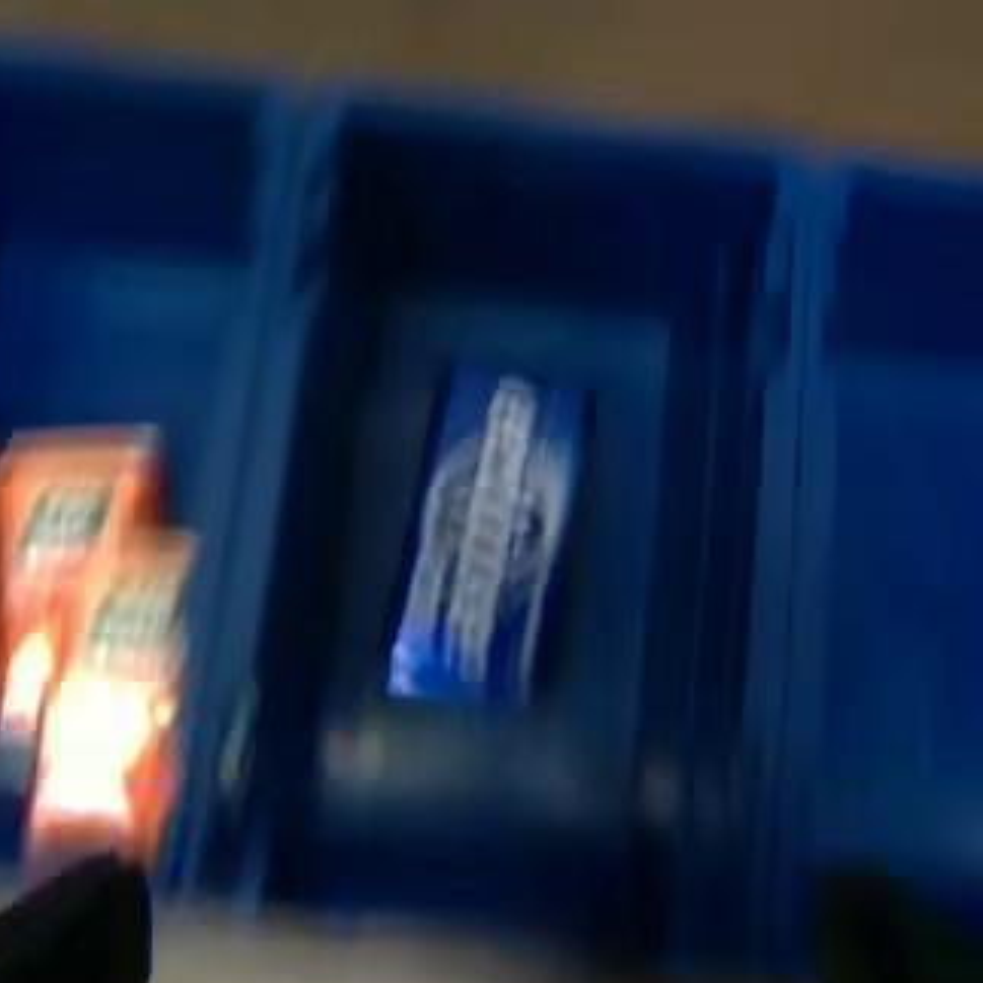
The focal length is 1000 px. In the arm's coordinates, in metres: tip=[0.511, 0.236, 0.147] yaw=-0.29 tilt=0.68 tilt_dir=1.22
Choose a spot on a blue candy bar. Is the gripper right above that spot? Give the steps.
Blue candy bar: pixel (494, 531)
Spot straight below the gripper: (468, 786)
Gap right in the image ≈ 0.004 m
Gap up in the image ≈ 0.061 m
Image right, in the arm's axes = (cos(yaw), sin(yaw)) = (cos(-0.29), sin(-0.29)) = (0.958, -0.286)
Image up, in the arm's axes = (-sin(yaw), cos(yaw)) = (0.286, 0.958)
Move = gap right × image right + gap up × image up = 0.004 × (0.958, -0.286) + 0.061 × (0.286, 0.958) = (0.021, 0.057) m
Target = tip + move = (0.511, 0.236) + (0.021, 0.057) = (0.532, 0.293) m
Length of the move = √(0.021² + 0.057²) = 0.061 m
Lined up (within 0.02 m)? 0.061 ≥ 0.02, so no
